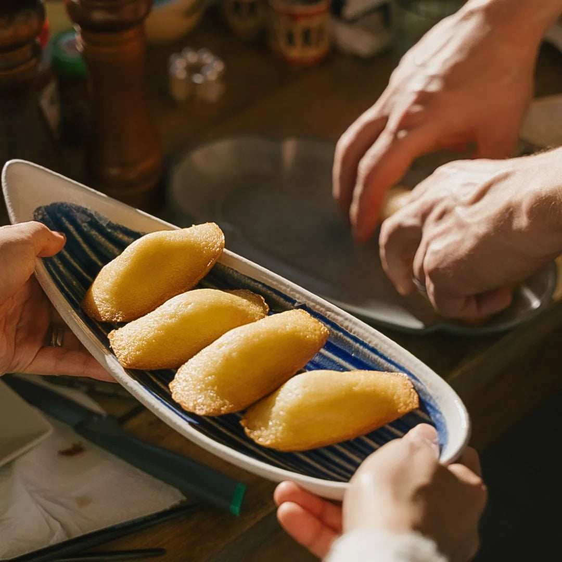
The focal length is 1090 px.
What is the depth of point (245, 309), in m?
0.534
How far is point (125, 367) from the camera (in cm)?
51.9
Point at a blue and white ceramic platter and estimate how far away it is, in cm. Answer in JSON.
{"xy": [231, 271], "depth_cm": 55.6}
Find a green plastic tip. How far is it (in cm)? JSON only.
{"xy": [238, 499], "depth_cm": 54.5}
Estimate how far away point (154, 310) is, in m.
0.541
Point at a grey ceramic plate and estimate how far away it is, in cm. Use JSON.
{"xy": [311, 229], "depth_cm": 70.8}
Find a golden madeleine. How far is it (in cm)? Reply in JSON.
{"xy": [328, 409], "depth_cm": 49.4}
